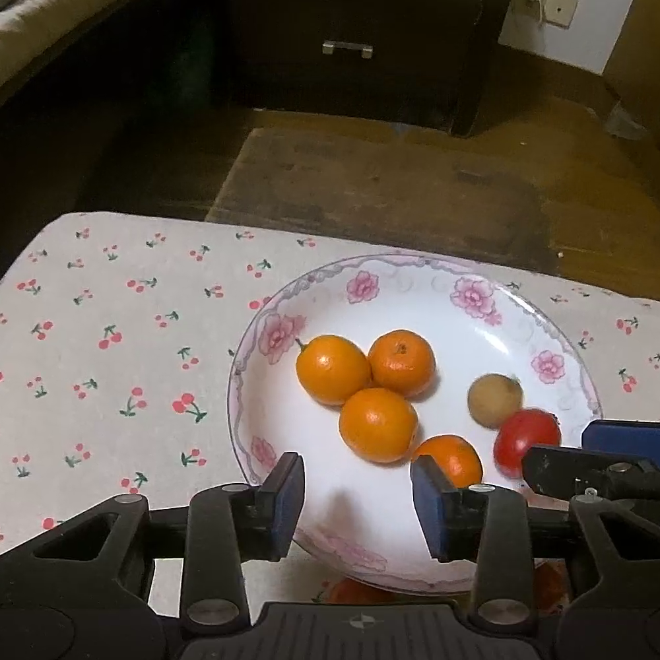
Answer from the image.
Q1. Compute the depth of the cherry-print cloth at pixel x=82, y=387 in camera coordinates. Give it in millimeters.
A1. Roughly 236mm.

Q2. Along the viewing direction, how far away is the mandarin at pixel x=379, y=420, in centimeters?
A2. Roughly 21.7cm.

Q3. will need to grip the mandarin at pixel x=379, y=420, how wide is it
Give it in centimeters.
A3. Roughly 3.5cm.

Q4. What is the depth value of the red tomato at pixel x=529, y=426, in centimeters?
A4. Roughly 20.1cm.

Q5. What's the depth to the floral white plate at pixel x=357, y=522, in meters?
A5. Roughly 0.212m.

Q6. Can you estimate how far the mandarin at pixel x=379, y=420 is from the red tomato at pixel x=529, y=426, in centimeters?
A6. Roughly 6.6cm.

